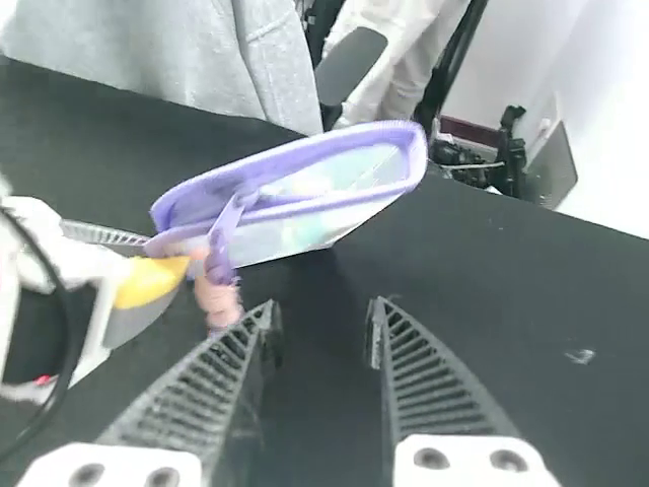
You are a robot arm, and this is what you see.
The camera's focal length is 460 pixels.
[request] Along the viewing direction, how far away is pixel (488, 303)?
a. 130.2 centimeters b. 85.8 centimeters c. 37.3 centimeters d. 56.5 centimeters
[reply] c
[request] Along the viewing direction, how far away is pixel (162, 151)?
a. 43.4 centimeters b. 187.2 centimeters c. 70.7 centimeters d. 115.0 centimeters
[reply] a
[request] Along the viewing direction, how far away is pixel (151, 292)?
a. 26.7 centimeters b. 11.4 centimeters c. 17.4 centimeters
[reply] c
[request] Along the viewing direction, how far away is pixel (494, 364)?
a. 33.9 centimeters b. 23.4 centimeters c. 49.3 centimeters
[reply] a
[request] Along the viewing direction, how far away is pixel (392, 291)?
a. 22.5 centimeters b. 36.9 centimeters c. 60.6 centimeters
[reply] b
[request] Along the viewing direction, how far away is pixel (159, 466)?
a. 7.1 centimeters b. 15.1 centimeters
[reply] a
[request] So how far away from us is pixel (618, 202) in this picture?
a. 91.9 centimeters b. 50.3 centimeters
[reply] a
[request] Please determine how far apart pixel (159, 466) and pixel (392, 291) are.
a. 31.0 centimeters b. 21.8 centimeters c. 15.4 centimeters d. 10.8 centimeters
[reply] a
